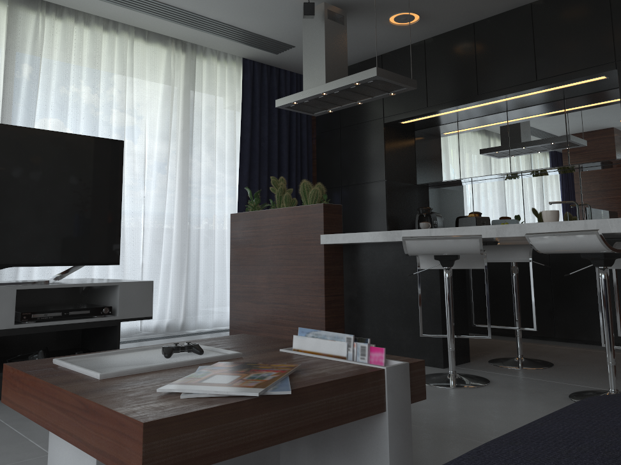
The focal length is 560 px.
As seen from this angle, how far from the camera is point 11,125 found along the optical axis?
2785 millimetres

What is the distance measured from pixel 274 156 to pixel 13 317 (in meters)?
3.34

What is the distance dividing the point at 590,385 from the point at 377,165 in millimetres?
2977

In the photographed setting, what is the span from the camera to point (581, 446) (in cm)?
93

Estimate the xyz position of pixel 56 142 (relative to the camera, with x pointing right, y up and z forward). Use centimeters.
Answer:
(-133, 47, 293)

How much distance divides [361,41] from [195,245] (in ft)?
7.72

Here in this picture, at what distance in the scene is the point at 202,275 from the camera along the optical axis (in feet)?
16.7

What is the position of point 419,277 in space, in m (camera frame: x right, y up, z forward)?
(0.60, -0.24, 3.14)

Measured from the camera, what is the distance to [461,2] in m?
4.19

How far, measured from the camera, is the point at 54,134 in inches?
115

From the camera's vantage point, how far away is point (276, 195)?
407cm

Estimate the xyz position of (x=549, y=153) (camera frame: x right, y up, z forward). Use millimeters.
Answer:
(1963, 649, 4578)

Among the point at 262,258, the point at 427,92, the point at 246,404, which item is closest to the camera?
the point at 246,404

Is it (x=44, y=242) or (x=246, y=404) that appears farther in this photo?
(x=44, y=242)

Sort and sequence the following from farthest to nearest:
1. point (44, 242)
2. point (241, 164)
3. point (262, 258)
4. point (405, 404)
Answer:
point (241, 164)
point (262, 258)
point (44, 242)
point (405, 404)

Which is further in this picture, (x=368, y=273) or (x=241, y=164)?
(x=241, y=164)

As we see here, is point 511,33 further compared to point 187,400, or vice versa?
point 511,33

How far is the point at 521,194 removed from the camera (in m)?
4.96

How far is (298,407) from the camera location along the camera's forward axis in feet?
4.01

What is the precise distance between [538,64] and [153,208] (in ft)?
10.8

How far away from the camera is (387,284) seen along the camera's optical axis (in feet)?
11.4

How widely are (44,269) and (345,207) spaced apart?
9.01ft

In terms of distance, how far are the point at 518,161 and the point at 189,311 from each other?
3.10m
